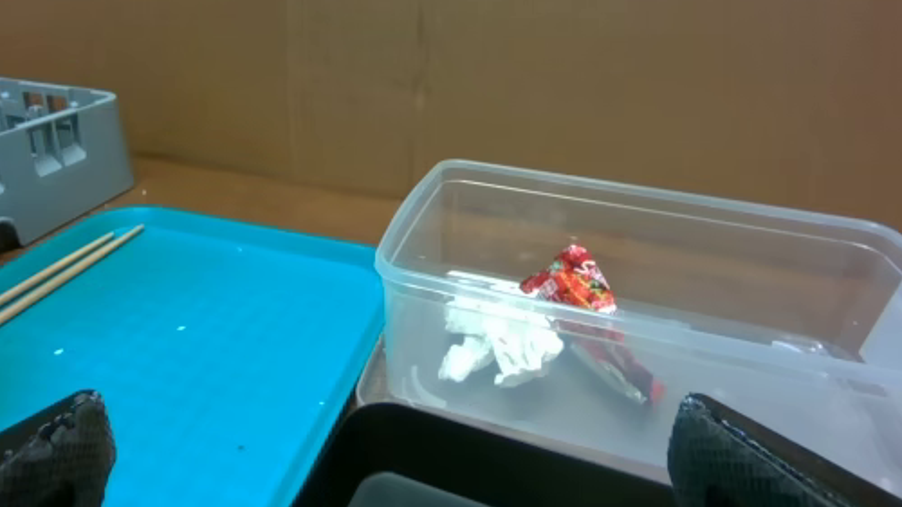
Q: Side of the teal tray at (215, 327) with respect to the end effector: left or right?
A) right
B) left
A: B)
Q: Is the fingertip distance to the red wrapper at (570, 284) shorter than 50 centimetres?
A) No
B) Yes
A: B)
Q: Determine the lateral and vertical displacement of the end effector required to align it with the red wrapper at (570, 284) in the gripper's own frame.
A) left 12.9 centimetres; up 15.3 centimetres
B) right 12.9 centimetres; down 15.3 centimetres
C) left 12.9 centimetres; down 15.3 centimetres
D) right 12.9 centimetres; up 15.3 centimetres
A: B)
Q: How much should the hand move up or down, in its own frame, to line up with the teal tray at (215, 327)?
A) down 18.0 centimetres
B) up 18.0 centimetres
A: A)
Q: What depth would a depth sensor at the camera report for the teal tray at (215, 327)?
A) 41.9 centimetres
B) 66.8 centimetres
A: A)
